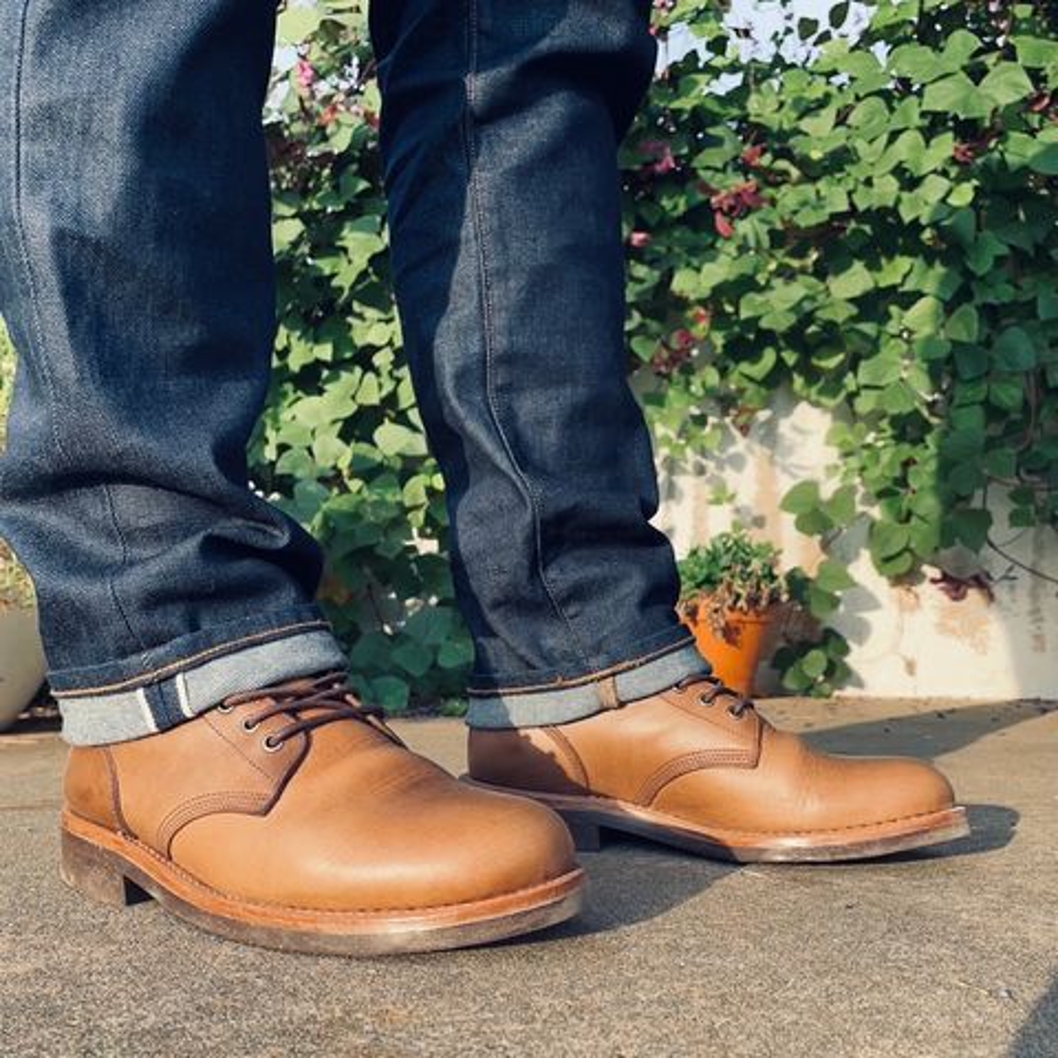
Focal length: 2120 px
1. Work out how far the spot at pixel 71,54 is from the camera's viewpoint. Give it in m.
Roughly 1.113 m.
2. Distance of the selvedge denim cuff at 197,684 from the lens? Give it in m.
Roughly 1.149 m from the viewpoint.
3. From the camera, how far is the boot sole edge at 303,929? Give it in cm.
Somewhere near 109.5 cm.
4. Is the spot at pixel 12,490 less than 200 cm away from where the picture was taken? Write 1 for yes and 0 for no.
1
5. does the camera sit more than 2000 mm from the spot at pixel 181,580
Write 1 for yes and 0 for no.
0
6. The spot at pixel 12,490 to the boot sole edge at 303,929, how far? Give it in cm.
The distance is about 29.0 cm.
